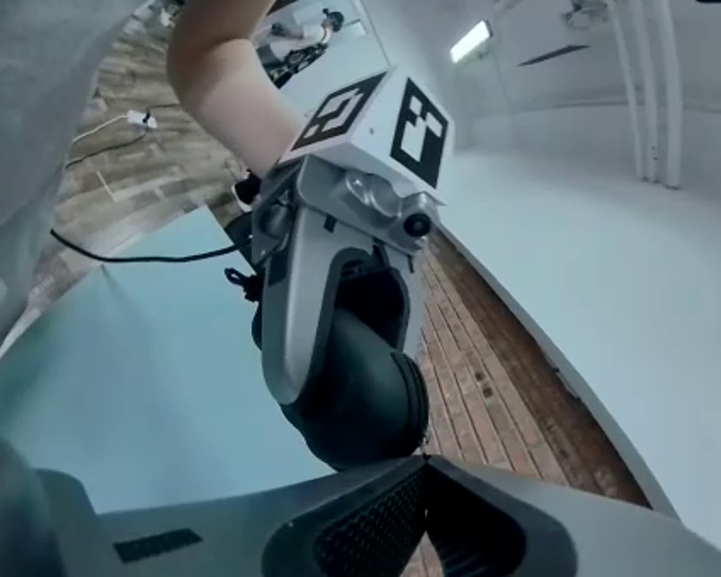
Which is closest to the camera between the spot at pixel x=592, y=383 and the spot at pixel x=451, y=392?
Answer:
spot at pixel x=592, y=383
Would you say the spot at pixel x=284, y=211 or the spot at pixel x=509, y=193 is farther from the camera?
Answer:
spot at pixel x=509, y=193
How far would I have to move to get from the spot at pixel x=284, y=211 to the spot at pixel x=509, y=193 in a straight line? (in inches) Digits only.
Answer:
84.2
Give the 3D distance separating the spot at pixel x=592, y=383 and the spot at pixel x=509, y=286. (in inches) Digits only.
Answer:
21.7
Distance from camera to the spot at pixel x=284, y=341: does it exceed 10 in?
Answer:
no
